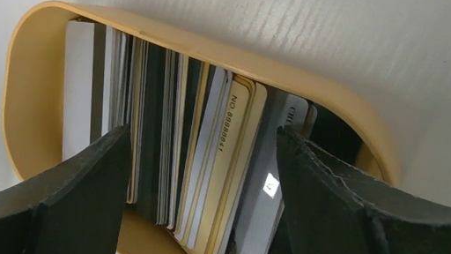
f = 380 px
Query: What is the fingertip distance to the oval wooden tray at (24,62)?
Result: Something like 11.1 cm.
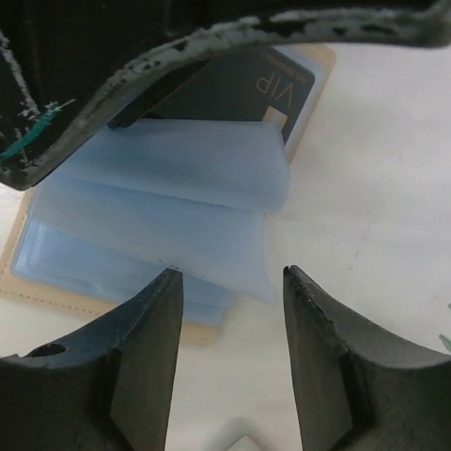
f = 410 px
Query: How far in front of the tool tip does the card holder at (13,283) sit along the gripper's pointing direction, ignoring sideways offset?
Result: That'd be 0.9 cm.
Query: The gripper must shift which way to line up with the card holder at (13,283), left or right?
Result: Left, as far as I can tell.
